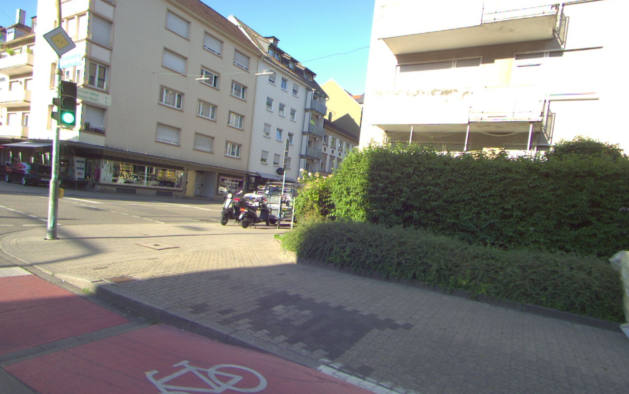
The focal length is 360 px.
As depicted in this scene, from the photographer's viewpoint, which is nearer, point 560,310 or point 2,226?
point 560,310

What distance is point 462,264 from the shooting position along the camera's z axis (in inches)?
243

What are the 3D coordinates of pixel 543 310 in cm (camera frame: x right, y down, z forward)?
(327, 156, 510)

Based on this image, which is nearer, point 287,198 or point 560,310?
point 560,310

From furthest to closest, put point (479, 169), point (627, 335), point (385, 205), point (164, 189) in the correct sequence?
point (164, 189), point (385, 205), point (479, 169), point (627, 335)

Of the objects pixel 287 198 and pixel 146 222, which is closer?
pixel 146 222

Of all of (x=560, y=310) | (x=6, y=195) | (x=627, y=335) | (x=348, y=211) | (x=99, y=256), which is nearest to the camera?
(x=627, y=335)

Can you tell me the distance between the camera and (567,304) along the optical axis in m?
5.07

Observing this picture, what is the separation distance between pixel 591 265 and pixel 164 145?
28.6 metres

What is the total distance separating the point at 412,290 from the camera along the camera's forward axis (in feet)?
19.3

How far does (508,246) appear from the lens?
7.63 metres

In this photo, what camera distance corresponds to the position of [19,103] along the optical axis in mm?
29309

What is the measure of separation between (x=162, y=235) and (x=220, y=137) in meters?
25.4

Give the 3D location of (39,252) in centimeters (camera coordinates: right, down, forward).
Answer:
(-491, 95, 637)

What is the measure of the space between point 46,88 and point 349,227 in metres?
28.0

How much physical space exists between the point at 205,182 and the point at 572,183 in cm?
3088

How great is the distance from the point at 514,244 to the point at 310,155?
1495 inches

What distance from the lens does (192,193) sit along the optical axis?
32907 millimetres

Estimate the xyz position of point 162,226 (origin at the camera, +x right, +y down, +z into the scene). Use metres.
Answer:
(-4.87, 0.89, 11.45)

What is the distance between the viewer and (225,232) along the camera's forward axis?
441 inches

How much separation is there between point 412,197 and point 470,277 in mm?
2914

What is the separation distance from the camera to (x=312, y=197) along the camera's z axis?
1075 cm

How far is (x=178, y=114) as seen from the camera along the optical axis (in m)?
29.5
